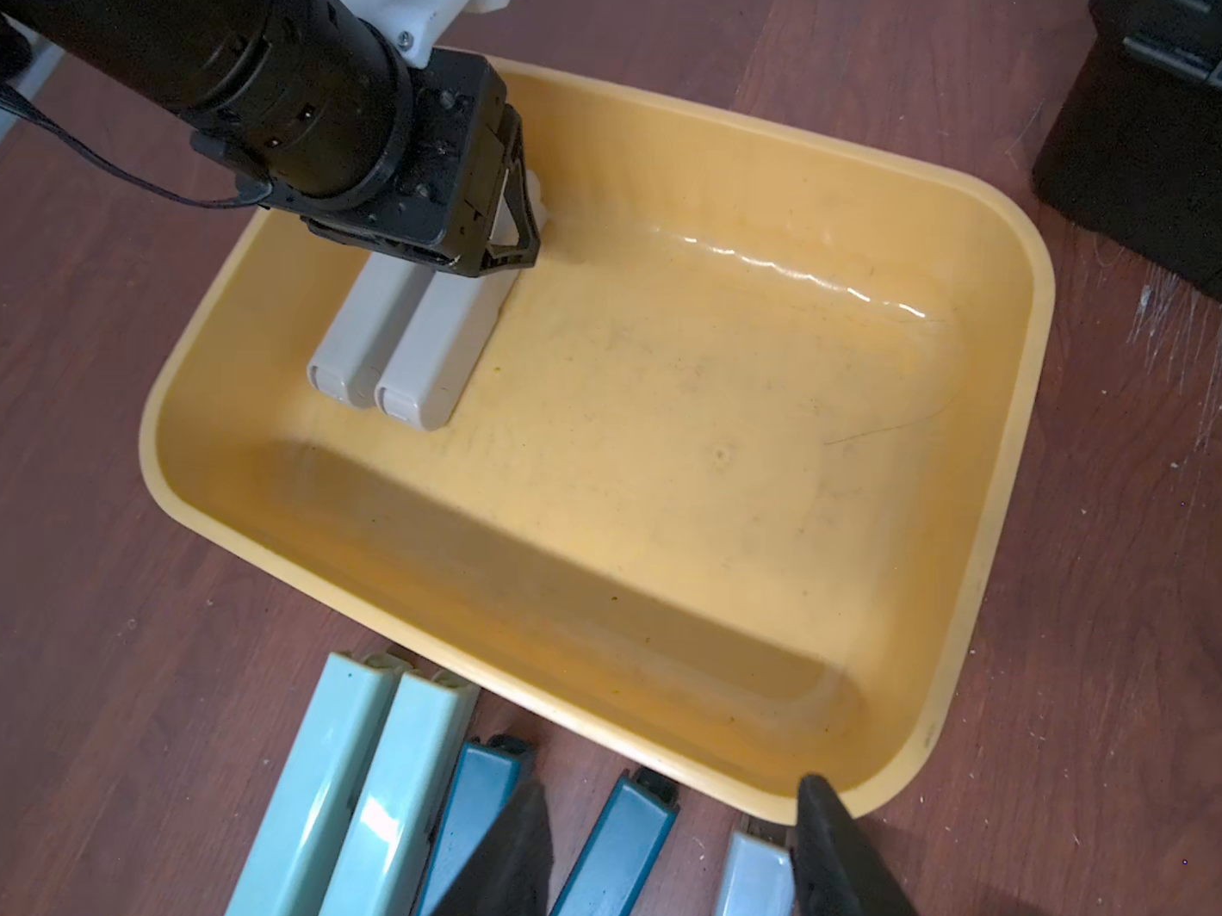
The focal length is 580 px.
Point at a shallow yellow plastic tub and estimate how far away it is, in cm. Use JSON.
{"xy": [685, 538], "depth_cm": 28.5}
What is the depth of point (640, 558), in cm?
28.4
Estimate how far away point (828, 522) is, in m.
0.28
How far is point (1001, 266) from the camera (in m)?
0.25
